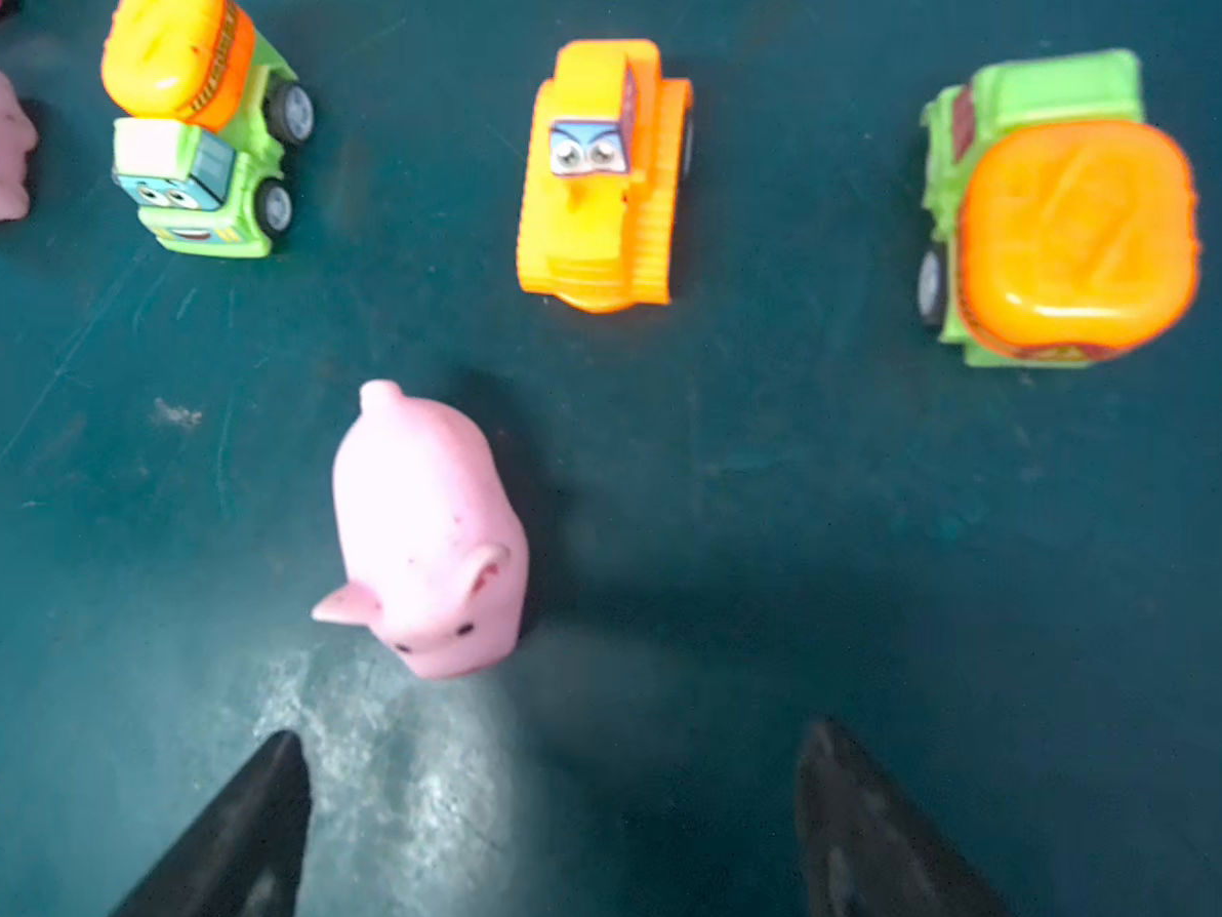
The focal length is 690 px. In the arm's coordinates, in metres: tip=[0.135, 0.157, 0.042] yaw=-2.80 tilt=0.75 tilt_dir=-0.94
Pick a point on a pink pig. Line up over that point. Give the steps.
Pink pig: pixel (431, 537)
Going straight down, the gripper lands at: (578, 705)
Gap right in the picture ≈ -0.018 m
Gap up in the picture ≈ 0.029 m
Picture right, in the arm's axes = (cos(yaw), sin(yaw)) = (cos(-2.80), sin(-2.80)) = (-0.942, -0.335)
Picture up, in the arm's axes = (-sin(yaw), cos(yaw)) = (0.335, -0.942)
Move = gap right × picture right + gap up × picture up = -0.018 × (-0.942, -0.335) + 0.029 × (0.335, -0.942) = (0.027, -0.021) m
New position = tip + move = (0.135, 0.157) + (0.027, -0.021) = (0.162, 0.136) m
Distance to move = √(0.027² + (-0.021)²) = 0.034 m
Already lined up (within 0.02 m)? 0.034 ≥ 0.02, so no
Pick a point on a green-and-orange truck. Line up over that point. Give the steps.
Green-and-orange truck: pixel (1059, 220)
Going straight down, the gripper lands at: (578, 705)
Gap right in the picture ≈ 0.073 m
Gap up in the picture ≈ 0.065 m
Picture right, in the arm's axes = (cos(yaw), sin(yaw)) = (cos(-2.80), sin(-2.80)) = (-0.942, -0.335)
Picture up, in the arm's axes = (-sin(yaw), cos(yaw)) = (0.335, -0.942)
Move = gap right × picture right + gap up × picture up = 0.073 × (-0.942, -0.335) + 0.065 × (0.335, -0.942) = (-0.047, -0.086) m
New position = tip + move = (0.135, 0.157) + (-0.047, -0.086) = (0.088, 0.071) m
Distance to move = √((-0.047)² + (-0.086)²) = 0.098 m
Already lined up (within 0.02 m)? 0.098 ≥ 0.02, so no
